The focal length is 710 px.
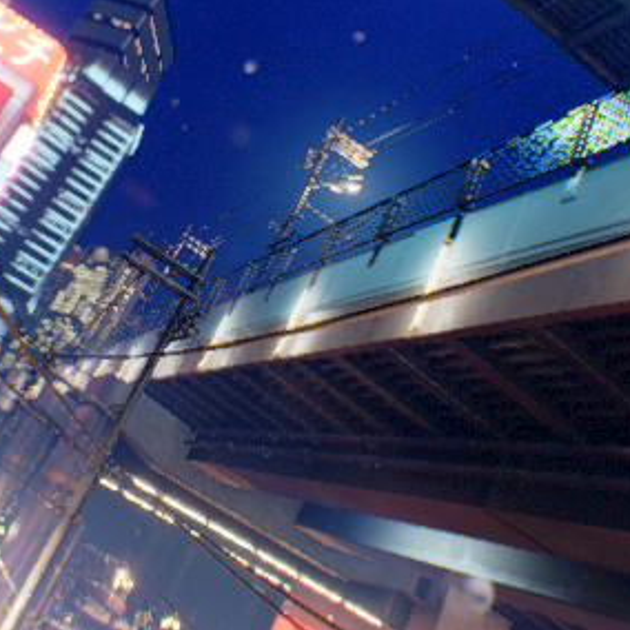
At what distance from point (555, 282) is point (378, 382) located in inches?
233

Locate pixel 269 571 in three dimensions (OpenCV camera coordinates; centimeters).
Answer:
(-336, 1570, 4644)

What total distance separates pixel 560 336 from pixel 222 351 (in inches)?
444

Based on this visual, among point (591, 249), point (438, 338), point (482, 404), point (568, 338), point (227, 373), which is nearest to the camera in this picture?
point (591, 249)

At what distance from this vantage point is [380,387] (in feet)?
51.9

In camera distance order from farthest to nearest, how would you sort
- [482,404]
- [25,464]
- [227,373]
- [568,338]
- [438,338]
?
[25,464] > [227,373] > [482,404] > [438,338] > [568,338]

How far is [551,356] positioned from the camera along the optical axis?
39.0 feet

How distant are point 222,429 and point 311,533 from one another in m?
7.60

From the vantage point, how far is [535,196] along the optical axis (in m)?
12.0

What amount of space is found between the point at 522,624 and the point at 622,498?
24.6 m

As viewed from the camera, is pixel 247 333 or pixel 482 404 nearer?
pixel 482 404

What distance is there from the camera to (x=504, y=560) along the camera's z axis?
21245 mm

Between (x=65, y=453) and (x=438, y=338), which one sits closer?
(x=438, y=338)

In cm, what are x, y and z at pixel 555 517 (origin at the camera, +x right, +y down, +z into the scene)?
(380, 327, 1327)

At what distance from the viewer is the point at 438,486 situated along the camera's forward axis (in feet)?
52.3

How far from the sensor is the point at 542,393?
1320 centimetres

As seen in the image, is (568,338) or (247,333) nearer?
(568,338)

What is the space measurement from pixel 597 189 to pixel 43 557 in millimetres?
10788

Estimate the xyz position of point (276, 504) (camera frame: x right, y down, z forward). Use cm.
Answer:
(-192, 764, 3042)

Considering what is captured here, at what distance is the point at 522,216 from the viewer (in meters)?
12.0

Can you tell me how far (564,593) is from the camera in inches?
761

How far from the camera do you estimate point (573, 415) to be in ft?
44.2

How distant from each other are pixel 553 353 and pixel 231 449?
610 inches
